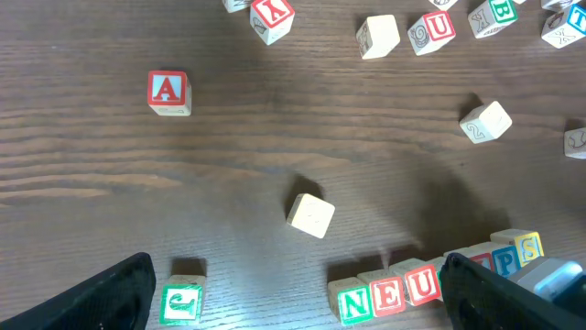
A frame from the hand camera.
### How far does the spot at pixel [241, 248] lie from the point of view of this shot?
approximately 27.1 centimeters

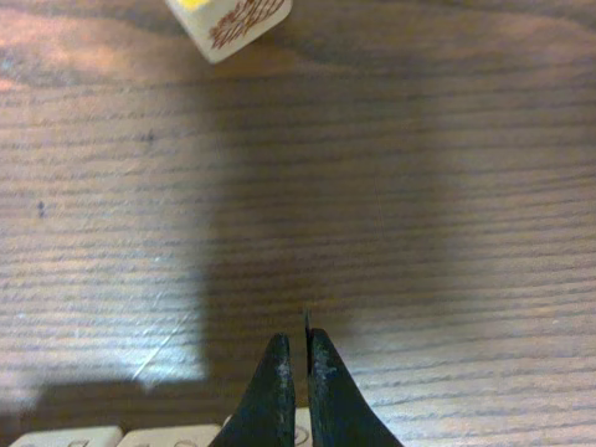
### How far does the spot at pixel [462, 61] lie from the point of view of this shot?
approximately 12.0 centimeters

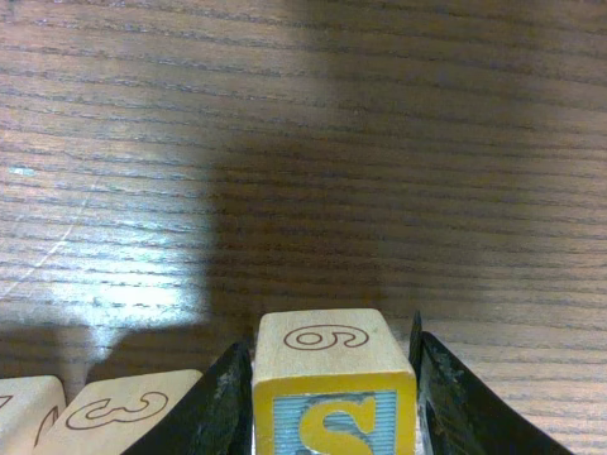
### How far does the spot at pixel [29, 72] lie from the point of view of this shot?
approximately 8.9 centimeters

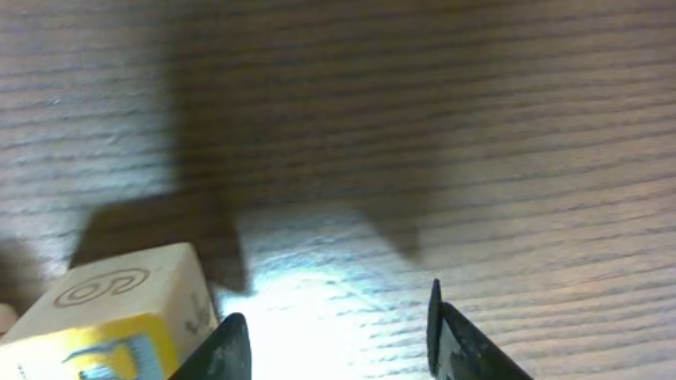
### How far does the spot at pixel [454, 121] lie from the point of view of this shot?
approximately 10.3 centimeters

